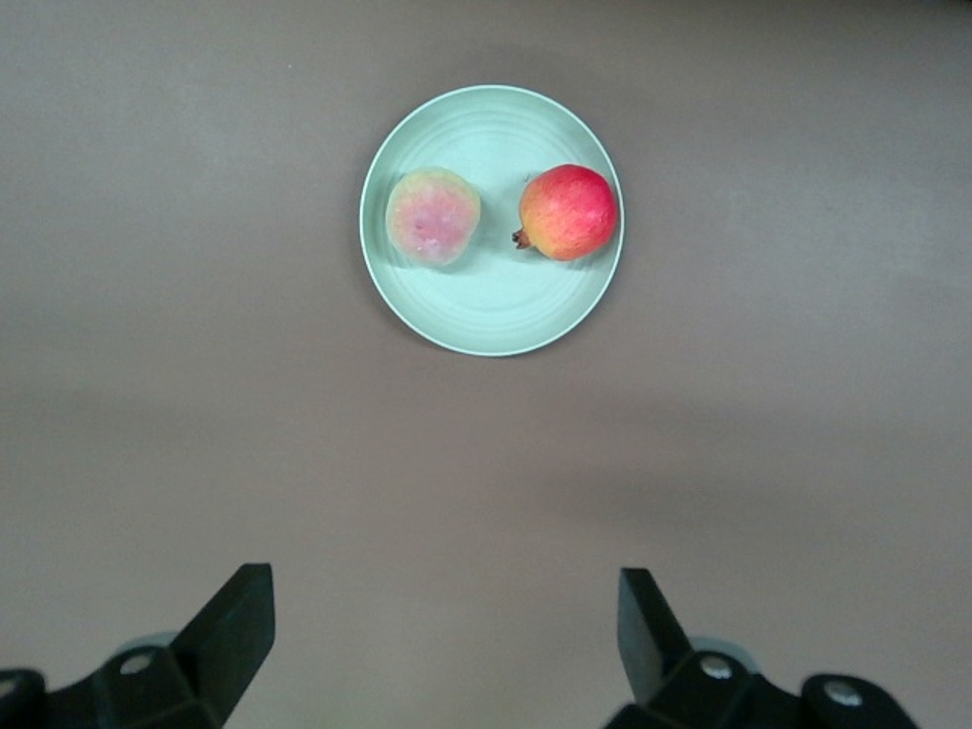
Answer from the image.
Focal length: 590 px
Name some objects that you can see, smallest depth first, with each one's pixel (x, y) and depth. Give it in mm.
pink and green peach: [433, 213], 459 mm
light green plate: [498, 299], 535 mm

